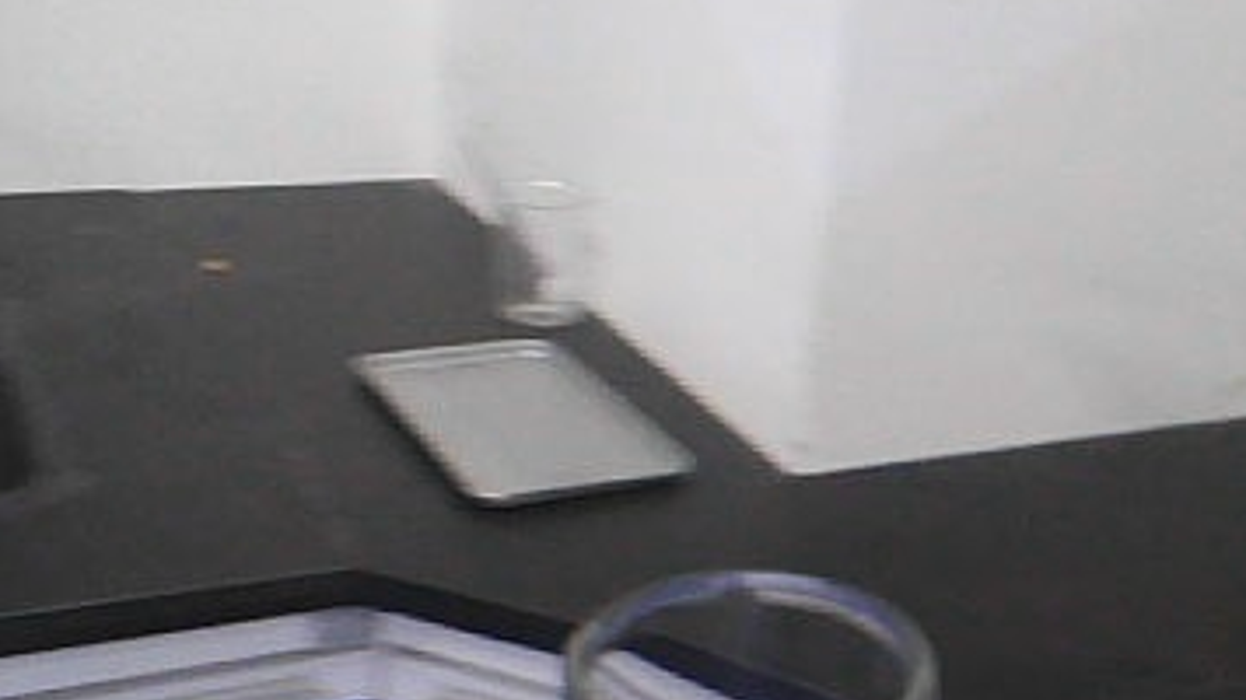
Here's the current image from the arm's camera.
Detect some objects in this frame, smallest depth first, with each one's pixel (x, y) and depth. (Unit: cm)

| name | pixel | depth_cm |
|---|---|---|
| metal tray | [509, 421] | 112.8 |
| clear glass | [540, 236] | 131.4 |

